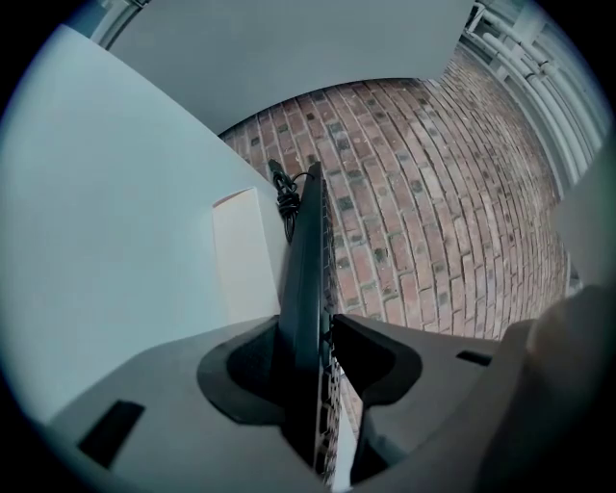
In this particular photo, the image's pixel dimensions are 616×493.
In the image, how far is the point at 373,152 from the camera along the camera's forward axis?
0.399 m

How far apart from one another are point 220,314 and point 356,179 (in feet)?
1.501

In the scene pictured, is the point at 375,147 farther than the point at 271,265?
Yes

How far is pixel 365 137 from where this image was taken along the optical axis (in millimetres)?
403

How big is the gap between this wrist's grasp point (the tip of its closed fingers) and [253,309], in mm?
57

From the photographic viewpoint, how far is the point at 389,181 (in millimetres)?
392

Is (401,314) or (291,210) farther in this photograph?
(401,314)

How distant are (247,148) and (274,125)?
0.140 meters

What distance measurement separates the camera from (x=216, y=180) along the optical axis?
0.149 metres

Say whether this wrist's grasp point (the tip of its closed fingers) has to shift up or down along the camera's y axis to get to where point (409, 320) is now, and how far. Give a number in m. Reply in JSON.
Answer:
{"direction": "down", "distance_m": 0.184}

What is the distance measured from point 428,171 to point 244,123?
2.432 feet

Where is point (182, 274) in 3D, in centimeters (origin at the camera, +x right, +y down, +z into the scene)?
(-9.7, 2.3, 9.0)

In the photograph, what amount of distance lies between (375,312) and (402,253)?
7.68 inches

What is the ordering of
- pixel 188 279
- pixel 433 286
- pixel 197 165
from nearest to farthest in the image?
pixel 188 279
pixel 197 165
pixel 433 286

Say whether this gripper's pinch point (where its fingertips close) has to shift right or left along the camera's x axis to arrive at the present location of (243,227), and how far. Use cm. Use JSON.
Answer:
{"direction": "left", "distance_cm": 6.6}

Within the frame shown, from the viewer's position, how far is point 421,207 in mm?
373

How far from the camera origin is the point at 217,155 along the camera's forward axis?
0.513 feet

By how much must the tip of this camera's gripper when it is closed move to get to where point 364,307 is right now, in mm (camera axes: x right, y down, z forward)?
(158, 136, 296)

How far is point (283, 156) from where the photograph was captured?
45.7 cm

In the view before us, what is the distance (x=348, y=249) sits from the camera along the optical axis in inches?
16.38

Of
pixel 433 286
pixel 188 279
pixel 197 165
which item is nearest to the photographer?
pixel 188 279

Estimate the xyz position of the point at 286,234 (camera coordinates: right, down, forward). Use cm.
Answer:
(-2.4, -1.2, 15.2)

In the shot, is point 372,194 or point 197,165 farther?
point 372,194

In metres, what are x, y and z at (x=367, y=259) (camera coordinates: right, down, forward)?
(0.168, 0.041, 0.406)

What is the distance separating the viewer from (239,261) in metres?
0.121

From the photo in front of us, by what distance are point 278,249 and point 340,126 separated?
52.4 centimetres

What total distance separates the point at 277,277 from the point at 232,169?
6.96 inches
